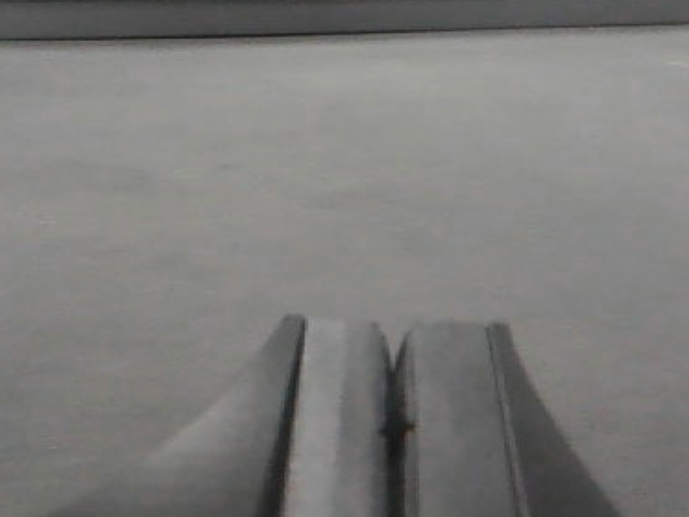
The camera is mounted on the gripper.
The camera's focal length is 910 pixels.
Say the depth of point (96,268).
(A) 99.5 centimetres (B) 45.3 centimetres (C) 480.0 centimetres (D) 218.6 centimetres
B
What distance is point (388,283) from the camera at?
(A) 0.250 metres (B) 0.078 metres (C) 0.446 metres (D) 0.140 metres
C
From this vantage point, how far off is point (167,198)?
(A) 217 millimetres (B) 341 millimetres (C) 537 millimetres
C
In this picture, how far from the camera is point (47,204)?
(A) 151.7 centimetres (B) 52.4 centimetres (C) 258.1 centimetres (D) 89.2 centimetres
B
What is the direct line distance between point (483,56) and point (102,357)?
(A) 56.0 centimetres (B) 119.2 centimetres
A
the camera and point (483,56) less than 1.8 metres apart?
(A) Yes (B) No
A
